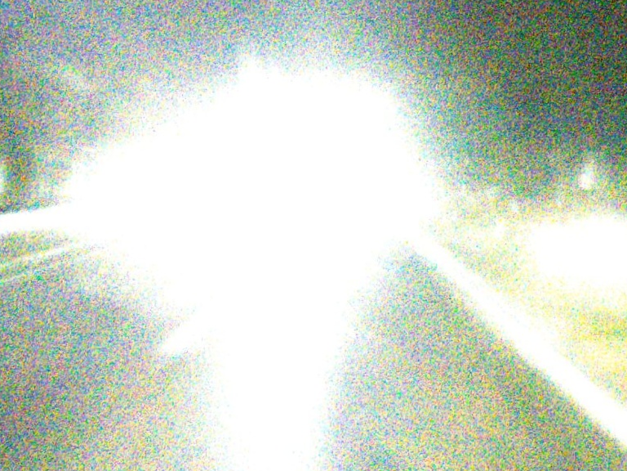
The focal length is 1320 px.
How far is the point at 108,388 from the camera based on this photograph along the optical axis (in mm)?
9581

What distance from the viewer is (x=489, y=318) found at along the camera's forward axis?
1465cm

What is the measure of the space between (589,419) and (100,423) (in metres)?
3.20

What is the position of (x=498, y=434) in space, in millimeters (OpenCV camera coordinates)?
(1118, 1148, 7980)

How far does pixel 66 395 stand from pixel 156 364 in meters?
1.52

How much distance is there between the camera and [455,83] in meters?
68.6

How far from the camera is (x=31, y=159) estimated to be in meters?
30.1

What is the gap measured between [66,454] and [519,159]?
1921 cm

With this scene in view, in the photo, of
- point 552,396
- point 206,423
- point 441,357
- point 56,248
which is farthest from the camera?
point 56,248

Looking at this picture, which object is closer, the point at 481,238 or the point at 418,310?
the point at 418,310

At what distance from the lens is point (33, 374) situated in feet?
33.4

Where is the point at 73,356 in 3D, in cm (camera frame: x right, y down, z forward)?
(-202, 97, 1138)

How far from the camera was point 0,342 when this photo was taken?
12.6 metres

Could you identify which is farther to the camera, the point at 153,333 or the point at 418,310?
the point at 418,310

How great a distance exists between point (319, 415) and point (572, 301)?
791 cm

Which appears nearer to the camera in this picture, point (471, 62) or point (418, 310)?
point (418, 310)

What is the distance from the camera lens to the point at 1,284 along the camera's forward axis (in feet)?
62.5

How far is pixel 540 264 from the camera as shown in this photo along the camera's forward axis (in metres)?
19.9

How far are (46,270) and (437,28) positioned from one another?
158 feet

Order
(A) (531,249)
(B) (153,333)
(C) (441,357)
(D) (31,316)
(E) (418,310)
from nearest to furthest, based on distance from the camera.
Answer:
(C) (441,357), (B) (153,333), (D) (31,316), (E) (418,310), (A) (531,249)

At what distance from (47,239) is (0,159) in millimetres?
1857

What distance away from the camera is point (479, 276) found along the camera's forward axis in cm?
1970

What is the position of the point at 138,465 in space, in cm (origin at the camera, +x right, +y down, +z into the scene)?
(-91, 115, 703)
